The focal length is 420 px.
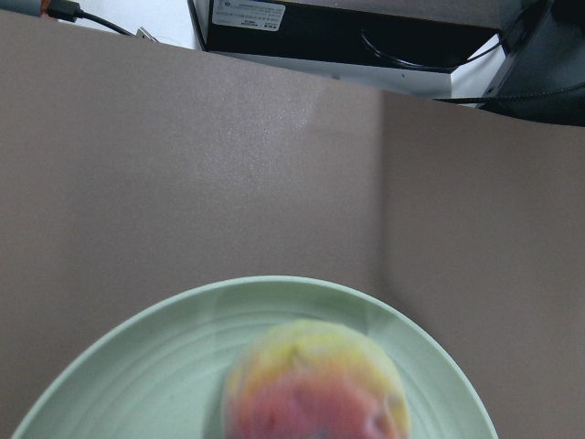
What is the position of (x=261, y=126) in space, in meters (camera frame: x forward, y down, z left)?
(0.240, -0.052, 0.018)

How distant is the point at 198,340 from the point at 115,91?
137 millimetres

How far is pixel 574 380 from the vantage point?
256 millimetres

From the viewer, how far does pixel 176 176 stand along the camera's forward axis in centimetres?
22.3

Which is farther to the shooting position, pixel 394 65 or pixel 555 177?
pixel 394 65

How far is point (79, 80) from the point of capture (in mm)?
220

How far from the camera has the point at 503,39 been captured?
1.340ft

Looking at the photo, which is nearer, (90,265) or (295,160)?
(90,265)

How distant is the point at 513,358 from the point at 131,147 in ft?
0.814

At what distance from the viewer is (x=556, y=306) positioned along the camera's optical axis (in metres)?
0.263

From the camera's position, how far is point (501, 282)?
25.7 centimetres

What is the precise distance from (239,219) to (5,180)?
0.115 m

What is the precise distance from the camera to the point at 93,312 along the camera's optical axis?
0.201 meters

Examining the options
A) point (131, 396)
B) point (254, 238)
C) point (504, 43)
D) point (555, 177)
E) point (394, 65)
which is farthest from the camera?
point (504, 43)

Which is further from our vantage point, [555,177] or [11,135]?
[555,177]

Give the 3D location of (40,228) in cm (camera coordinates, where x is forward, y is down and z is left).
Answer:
(20.3, 0.5, 12.1)

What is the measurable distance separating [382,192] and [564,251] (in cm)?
13.1

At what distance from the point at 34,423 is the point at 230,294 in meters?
0.092

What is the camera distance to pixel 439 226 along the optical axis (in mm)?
254

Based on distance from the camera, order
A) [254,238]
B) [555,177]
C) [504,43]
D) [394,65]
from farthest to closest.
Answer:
[504,43] → [394,65] → [555,177] → [254,238]

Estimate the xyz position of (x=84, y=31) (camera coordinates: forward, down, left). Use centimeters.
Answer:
(22.6, -10.0, 11.2)

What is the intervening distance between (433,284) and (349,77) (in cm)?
20.4

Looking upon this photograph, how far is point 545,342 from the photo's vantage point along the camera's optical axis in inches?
10.10
